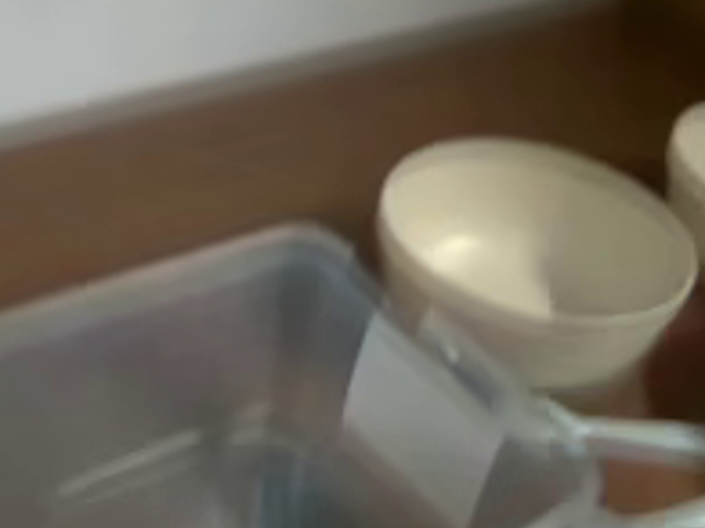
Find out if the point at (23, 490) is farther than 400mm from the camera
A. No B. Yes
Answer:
B.
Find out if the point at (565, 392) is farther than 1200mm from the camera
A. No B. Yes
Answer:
A.
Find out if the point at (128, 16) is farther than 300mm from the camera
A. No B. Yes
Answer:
B.
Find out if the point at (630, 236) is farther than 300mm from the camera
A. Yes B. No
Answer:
A.
